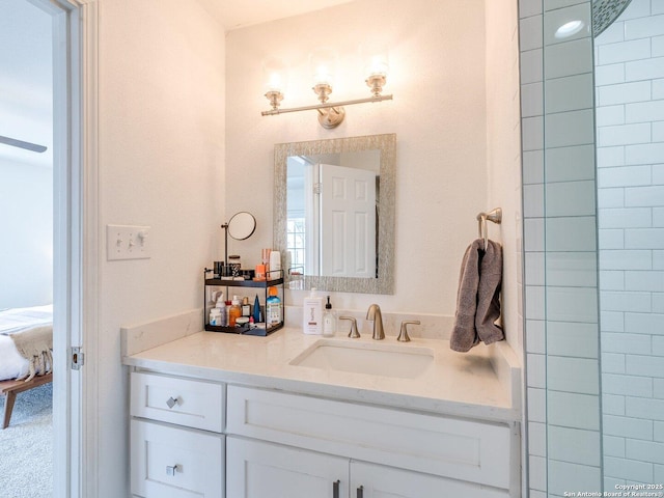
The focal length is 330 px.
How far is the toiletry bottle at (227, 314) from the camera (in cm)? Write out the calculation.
Opposite edges: (228, 300), (225, 326)
Physical size ≈ 11.8 cm
Apparent size = √((228 - 225)² + (326 - 300)²) = 26 px
Depth = focal length × physical size / apparent size = 330 × 11.8 / 26 = 149.8 cm
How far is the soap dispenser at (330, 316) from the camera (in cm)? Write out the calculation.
Opposite edges: (328, 295), (328, 336)
Physical size ≈ 17.3 cm
Apparent size = 336 - 295 = 41 px
Depth = focal length × physical size / apparent size = 330 × 17.3 / 41 = 139.2 cm
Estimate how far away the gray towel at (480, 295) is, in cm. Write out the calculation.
Opposite edges: (477, 239), (477, 345)
Physical size ≈ 32.3 cm
Apparent size = 345 - 239 = 106 px
Depth = focal length × physical size / apparent size = 330 × 32.3 / 106 = 100.6 cm
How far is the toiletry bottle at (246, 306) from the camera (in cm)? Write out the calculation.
Opposite edges: (246, 296), (247, 317)
Physical size ≈ 9.4 cm
Apparent size = √((247 - 246)² + (317 - 296)²) = 21 px
Depth = focal length × physical size / apparent size = 330 × 9.4 / 21 = 147.7 cm
